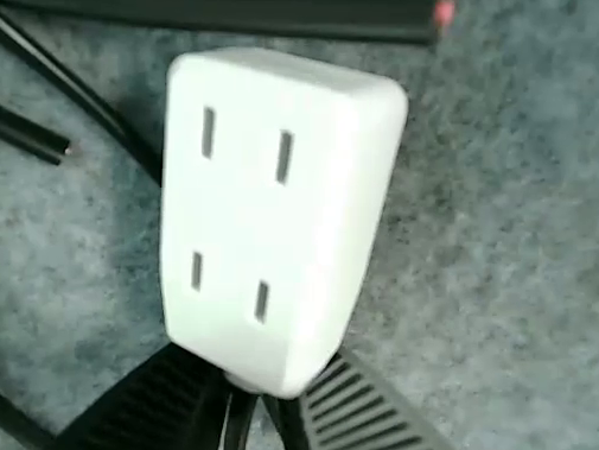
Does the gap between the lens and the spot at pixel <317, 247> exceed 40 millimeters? Yes.
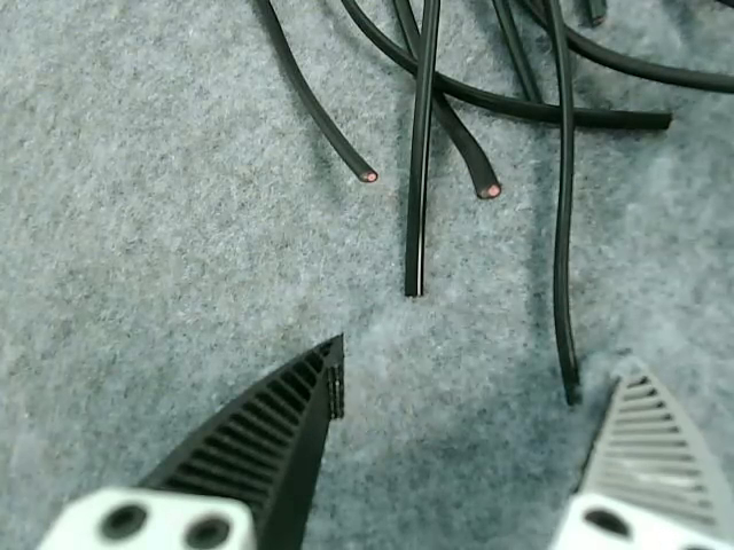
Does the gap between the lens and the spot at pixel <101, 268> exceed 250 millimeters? No.
